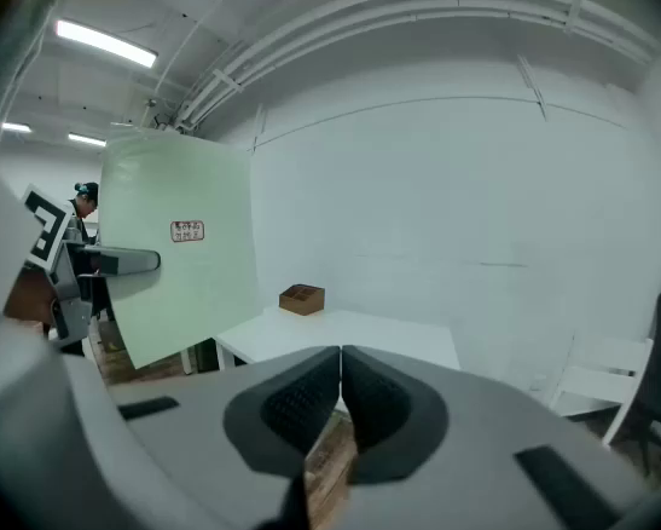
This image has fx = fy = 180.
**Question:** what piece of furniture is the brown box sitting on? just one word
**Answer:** table

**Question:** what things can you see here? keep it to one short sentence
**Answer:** there's a brown box, a white table, a light green panel, a white chair, a person, ceiling lights and a gripper.

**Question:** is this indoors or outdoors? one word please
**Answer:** indoors

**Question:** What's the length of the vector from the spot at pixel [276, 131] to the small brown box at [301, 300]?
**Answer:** 1635 millimeters

